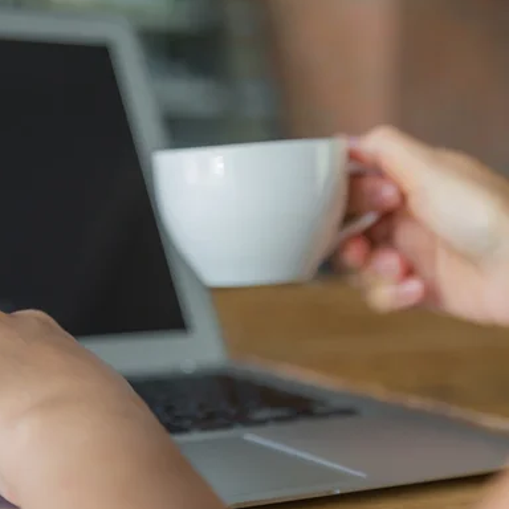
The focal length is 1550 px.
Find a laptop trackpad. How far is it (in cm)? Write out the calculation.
Position in the image: (263, 469)
Edge pixels: (186, 456), (363, 476)
Apparent size = sqrt((363 - 186)^2 + (476 - 456)^2) = 178 px
Real size ≈ 7.1 cm
Depth = focal length * real size / apparent size = 1550 * 7.1 / 178 = 61.8 cm
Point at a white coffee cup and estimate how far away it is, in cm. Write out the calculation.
Position in the image: (255, 210)
Edge pixels: (159, 210), (377, 215)
Apparent size = sqrt((377 - 159)^2 + (215 - 210)^2) = 218 px
Real size ≈ 9.7 cm
Depth = focal length * real size / apparent size = 1550 * 9.7 / 218 = 69.0 cm
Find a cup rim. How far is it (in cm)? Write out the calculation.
Position in the image: (243, 146)
Edge pixels: (153, 153), (345, 138)
Apparent size = sqrt((345 - 153)^2 + (153 - 138)^2) = 193 px
Real size ≈ 8.5 cm
Depth = focal length * real size / apparent size = 1550 * 8.5 / 193 = 68.3 cm
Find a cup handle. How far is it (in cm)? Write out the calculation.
Position in the image: (358, 222)
Edge pixels: (330, 255), (365, 167)
Apparent size = sqrt((365 - 330)^2 + (255 - 167)^2) = 95 px
Real size ≈ 4.5 cm
Depth = focal length * real size / apparent size = 1550 * 4.5 / 95 = 73.4 cm
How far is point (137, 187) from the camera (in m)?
0.851
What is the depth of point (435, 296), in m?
0.828
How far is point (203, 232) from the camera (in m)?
0.701
